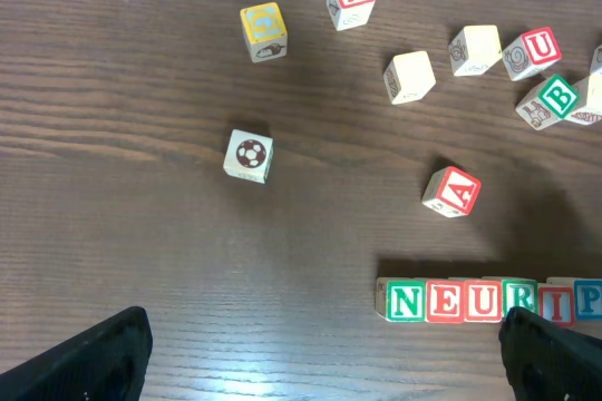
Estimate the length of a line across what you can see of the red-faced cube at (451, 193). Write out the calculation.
Real span ≈ 3.7 cm
Edges: (441, 214), (462, 172)
Span in pixels = √((462 − 441)² + (214 − 172)²) = 47 px
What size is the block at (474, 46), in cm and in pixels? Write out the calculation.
Real span ≈ 4.1 cm
Edges: (473, 25), (476, 74)
Span in pixels = √((476 − 473)² + (74 − 25)²) = 49 px
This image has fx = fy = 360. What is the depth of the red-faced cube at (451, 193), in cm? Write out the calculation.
Depth = focal length × real span ÷ span in pixels = 360 × 3.7 ÷ 47 = 28.3 cm
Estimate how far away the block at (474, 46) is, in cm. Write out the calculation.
Depth = focal length × real span ÷ span in pixels = 360 × 4.1 ÷ 49 = 30.1 cm
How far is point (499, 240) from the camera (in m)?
0.310
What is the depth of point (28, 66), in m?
0.284
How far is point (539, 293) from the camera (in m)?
0.276
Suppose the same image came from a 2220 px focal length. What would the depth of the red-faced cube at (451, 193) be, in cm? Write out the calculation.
Depth = focal length × real span ÷ span in pixels = 2220 × 3.7 ÷ 47 = 174.8 cm
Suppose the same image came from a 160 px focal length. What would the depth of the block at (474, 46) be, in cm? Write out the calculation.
Depth = focal length × real span ÷ span in pixels = 160 × 4.1 ÷ 49 = 13.4 cm
